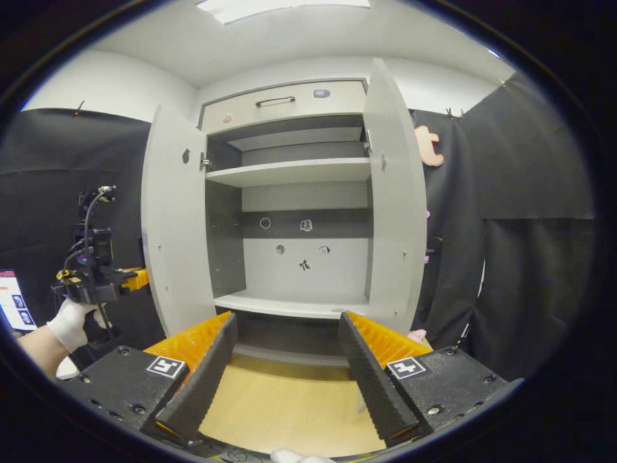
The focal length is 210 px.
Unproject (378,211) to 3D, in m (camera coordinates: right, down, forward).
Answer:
(0.155, -0.049, 0.438)

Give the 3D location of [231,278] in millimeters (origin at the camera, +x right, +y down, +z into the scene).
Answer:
(-311, 215, 774)

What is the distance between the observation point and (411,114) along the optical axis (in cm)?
95.1

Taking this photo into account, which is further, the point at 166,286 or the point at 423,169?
the point at 423,169

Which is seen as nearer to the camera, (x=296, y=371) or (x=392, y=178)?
(x=392, y=178)

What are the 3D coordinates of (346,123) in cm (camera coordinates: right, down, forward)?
(12.1, -36.8, 53.6)

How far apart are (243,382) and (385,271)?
72.9cm

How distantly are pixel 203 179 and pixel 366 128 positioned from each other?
491mm

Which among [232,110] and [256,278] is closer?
[232,110]

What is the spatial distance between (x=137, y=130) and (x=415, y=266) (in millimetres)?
1443

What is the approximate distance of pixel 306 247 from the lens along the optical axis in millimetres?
871

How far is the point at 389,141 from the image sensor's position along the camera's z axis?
0.293m

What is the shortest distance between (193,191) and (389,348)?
57.3 centimetres

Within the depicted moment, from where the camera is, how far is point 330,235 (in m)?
0.849

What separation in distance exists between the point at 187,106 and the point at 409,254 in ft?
7.154

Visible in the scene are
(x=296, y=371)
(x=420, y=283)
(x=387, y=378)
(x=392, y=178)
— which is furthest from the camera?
(x=296, y=371)

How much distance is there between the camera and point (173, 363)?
5.9 cm

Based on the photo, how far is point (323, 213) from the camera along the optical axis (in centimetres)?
84.1

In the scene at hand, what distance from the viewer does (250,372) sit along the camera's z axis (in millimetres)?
639

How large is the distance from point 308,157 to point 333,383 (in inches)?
40.21

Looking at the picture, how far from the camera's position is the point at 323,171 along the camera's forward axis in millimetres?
553

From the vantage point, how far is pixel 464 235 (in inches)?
36.31

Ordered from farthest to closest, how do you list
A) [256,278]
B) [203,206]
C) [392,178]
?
[256,278], [203,206], [392,178]
